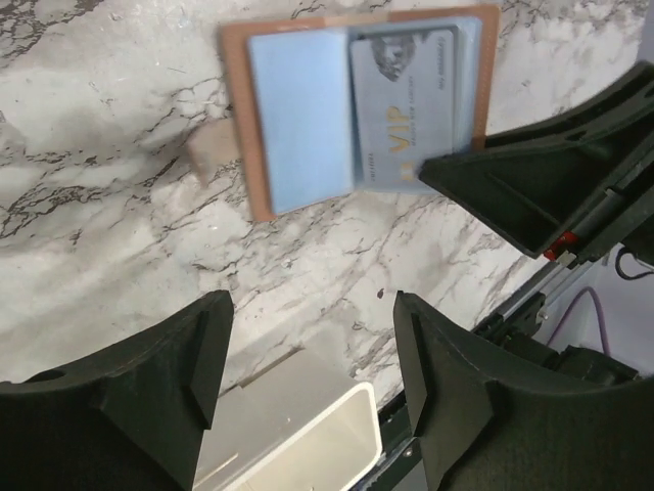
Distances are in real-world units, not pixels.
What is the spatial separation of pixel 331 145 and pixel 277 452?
0.18 meters

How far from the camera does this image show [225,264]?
0.774 feet

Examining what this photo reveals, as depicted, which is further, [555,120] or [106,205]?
[555,120]

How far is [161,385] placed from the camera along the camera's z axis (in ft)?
0.29

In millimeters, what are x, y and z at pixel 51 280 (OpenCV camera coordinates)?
(-128, 14, 183)

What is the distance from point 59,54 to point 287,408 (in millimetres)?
214

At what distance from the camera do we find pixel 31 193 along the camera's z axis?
0.17 meters

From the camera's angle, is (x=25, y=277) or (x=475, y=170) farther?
(x=475, y=170)

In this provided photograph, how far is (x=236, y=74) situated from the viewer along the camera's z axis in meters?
0.20

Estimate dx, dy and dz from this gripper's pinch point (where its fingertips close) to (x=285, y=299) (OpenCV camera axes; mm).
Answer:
(-24, 14, 126)

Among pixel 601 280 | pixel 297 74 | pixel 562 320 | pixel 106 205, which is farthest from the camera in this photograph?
pixel 601 280

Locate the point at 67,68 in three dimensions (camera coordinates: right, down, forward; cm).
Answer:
(-10.6, -7.4, 16.0)

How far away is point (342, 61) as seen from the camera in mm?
218

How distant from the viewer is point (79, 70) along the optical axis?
0.531 feet

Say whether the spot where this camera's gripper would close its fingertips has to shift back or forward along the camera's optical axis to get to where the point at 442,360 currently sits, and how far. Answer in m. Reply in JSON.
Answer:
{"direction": "back", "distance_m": 0.060}

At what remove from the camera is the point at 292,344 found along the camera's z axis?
0.966 feet

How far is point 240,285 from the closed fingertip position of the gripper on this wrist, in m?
0.11

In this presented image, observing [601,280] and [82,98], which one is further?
[601,280]

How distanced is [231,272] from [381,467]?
1.089 feet

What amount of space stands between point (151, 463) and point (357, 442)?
253mm

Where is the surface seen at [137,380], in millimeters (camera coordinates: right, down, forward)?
(-37, 25, 76)

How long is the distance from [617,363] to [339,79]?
0.42 meters

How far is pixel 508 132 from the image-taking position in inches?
9.30

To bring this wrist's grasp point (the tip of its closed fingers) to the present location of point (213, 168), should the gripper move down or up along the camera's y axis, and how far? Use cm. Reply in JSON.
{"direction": "up", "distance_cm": 6.2}

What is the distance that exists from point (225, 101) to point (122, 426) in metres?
0.17

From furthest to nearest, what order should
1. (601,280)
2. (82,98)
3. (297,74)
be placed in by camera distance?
(601,280), (297,74), (82,98)

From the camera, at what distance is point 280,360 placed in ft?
0.96
